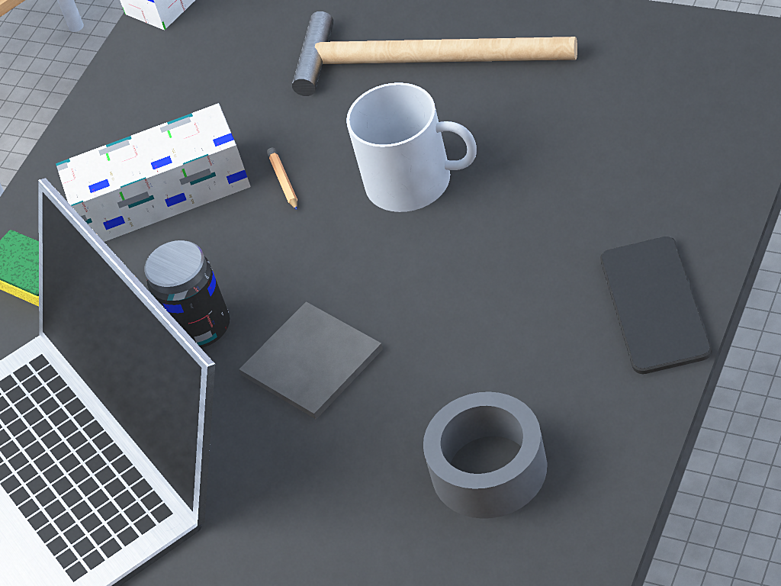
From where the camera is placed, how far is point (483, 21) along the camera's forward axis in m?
2.221

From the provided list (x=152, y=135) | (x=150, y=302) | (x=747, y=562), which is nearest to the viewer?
(x=150, y=302)

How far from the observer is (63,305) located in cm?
194.1

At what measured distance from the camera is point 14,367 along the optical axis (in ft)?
6.550

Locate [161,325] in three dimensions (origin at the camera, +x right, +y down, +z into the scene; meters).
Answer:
(-0.206, 0.029, 1.764)

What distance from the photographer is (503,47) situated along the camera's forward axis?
7.064ft

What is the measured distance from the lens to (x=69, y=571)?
1.819m

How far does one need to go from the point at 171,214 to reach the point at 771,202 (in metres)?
0.631

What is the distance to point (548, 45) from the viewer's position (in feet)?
7.025

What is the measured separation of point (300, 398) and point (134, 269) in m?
0.277

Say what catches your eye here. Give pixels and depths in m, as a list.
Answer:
- pencil (282, 177): 2.106 m
- box (155, 174): 2.062 m

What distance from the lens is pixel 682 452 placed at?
1.797 metres

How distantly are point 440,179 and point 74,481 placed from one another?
49.1cm

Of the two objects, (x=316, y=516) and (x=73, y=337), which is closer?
(x=316, y=516)

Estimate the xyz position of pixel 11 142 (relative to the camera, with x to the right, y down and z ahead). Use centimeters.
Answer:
(-66.2, -26.4, 343.9)

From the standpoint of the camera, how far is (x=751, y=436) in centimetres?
275.7

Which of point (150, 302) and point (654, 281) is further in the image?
point (654, 281)

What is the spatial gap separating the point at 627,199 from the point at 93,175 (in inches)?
22.07
